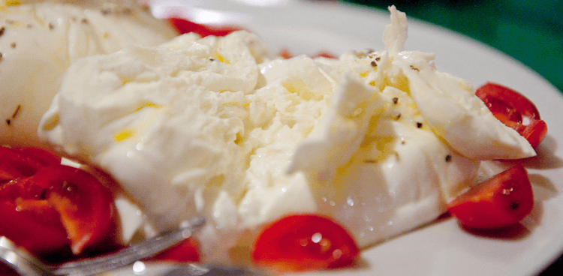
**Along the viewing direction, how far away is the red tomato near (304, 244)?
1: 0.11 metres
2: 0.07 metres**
1

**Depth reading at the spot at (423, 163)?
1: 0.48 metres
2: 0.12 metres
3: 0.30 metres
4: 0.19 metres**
2

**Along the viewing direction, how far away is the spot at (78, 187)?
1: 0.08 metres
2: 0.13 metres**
2

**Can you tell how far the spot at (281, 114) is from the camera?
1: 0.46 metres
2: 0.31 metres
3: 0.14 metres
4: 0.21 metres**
3

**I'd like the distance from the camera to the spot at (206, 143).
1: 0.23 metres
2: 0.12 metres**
2

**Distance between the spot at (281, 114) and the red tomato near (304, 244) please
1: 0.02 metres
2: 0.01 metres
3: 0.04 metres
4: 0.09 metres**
3

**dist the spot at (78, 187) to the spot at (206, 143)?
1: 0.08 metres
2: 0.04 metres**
2

